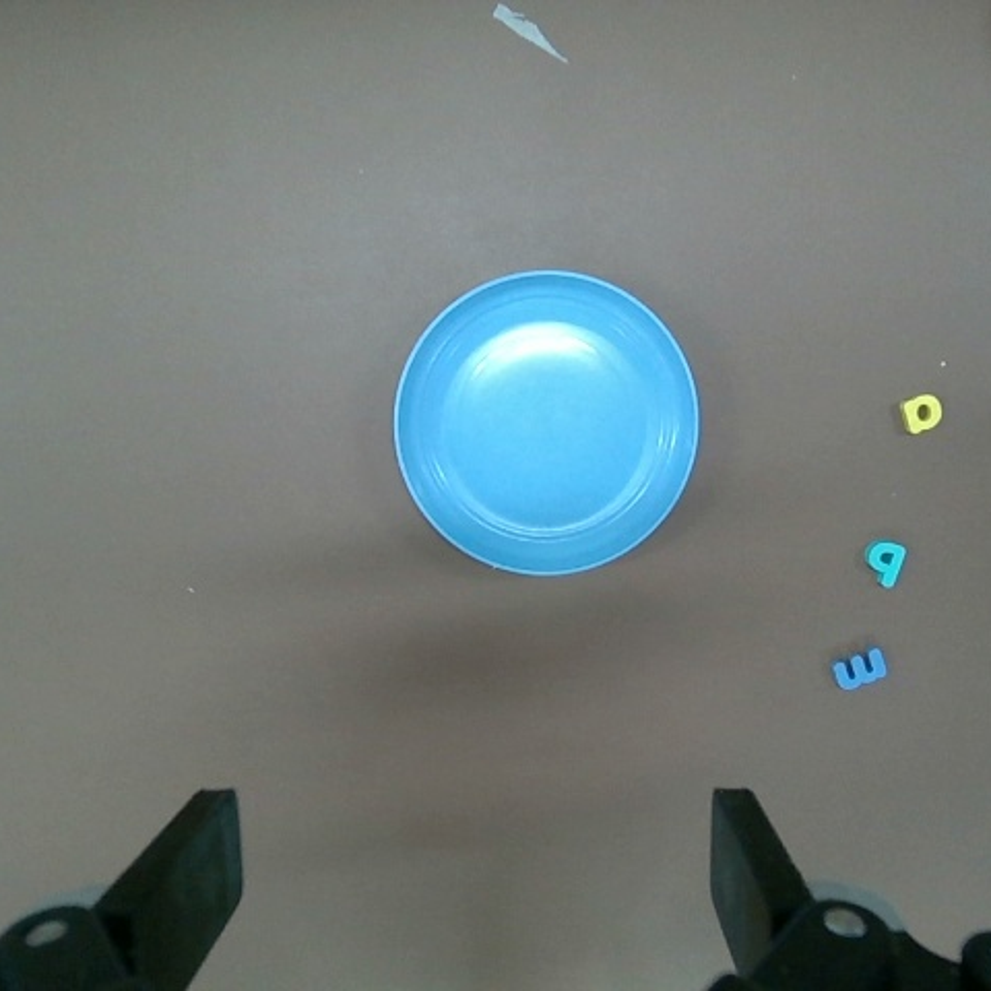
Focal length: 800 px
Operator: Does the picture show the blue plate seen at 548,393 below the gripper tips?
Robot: No.
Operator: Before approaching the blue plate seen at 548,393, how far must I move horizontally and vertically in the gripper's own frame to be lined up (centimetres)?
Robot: Go 2.2 cm to the right and 10.3 cm up.
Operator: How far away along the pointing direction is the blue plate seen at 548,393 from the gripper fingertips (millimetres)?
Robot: 379 mm along the approach axis.
